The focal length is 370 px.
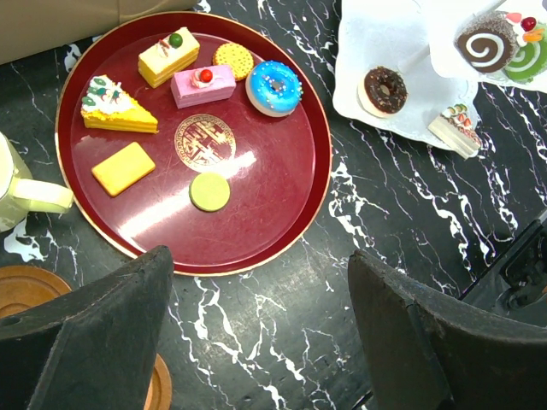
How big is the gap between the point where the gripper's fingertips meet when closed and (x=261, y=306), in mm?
285

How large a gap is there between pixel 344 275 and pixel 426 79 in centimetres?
32.3

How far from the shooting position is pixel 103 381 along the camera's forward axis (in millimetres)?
85

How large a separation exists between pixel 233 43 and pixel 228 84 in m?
0.07

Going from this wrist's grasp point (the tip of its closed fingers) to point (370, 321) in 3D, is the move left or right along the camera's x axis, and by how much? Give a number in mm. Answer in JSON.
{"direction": "right", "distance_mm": 37}

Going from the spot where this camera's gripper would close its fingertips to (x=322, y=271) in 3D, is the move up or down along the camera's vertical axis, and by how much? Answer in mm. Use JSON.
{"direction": "down", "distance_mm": 62}

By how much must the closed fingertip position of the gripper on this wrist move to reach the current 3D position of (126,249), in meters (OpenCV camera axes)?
(-0.136, 0.024, 0.205)

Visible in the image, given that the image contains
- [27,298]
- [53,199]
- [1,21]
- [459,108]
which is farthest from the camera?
[459,108]

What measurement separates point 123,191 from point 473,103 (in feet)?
1.69

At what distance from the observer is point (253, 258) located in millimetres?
414

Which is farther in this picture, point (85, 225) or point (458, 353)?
point (85, 225)

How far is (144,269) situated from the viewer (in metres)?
0.11

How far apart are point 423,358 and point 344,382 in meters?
0.40

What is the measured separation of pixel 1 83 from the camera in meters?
0.36

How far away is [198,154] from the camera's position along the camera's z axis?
1.369ft

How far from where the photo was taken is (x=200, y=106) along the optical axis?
0.43 m

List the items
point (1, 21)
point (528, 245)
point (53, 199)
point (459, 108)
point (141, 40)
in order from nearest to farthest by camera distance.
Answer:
point (53, 199) < point (1, 21) < point (141, 40) < point (459, 108) < point (528, 245)

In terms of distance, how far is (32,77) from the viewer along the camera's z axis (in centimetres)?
37.2

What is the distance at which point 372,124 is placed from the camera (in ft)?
1.62

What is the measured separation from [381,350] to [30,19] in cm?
38.5

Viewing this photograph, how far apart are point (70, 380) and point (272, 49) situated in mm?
447

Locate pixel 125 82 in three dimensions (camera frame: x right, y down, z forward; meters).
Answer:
(-0.163, -0.135, 0.402)

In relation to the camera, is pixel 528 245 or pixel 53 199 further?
pixel 528 245

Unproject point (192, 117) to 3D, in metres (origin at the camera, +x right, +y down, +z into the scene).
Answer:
(-0.093, -0.101, 0.423)

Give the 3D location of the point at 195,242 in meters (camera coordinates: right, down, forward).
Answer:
(-0.085, 0.040, 0.400)

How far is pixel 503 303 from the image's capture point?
548 mm

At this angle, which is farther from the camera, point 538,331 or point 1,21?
point 1,21
